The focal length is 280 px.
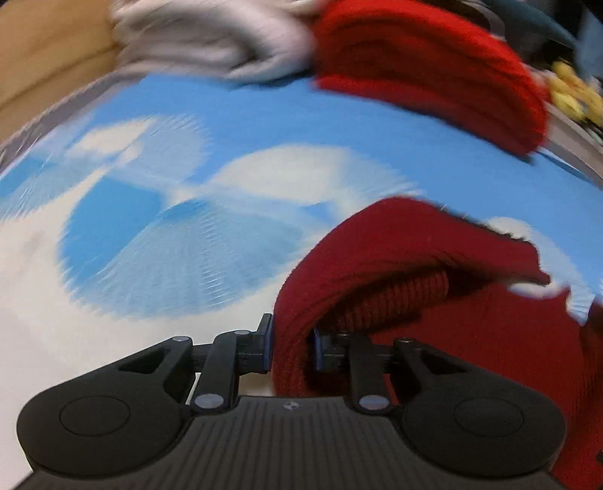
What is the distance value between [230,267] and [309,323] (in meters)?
0.12

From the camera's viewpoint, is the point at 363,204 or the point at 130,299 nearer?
the point at 130,299

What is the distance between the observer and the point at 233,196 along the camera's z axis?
0.893 feet

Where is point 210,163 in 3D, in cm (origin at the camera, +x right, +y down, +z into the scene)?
(-10.0, -10.5, 30.9)

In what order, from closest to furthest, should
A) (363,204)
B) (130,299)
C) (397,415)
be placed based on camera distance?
(397,415)
(130,299)
(363,204)

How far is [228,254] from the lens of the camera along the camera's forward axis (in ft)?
0.74

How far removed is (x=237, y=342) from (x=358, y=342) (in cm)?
4.5

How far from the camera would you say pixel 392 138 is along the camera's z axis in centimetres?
39.6

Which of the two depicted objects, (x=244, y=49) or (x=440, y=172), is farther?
(x=244, y=49)

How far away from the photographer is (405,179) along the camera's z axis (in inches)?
12.66

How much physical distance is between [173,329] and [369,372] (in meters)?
0.15

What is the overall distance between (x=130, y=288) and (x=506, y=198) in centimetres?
49.5

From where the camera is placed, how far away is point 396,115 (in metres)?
0.47

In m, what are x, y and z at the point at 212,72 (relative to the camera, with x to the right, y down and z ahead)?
(-0.188, -0.408, 0.520)

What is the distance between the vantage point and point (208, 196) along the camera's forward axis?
0.27 metres

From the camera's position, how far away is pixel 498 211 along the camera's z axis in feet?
1.02

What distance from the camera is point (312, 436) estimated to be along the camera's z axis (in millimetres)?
49

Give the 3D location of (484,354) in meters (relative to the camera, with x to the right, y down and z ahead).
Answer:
(0.132, 0.072, 0.154)

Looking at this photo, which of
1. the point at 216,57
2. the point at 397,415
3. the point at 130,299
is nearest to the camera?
the point at 397,415

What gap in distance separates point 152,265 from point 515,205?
1.571 feet

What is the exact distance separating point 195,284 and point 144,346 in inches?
2.48

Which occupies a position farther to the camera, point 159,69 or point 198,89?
point 159,69

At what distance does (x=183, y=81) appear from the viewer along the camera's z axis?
0.52m
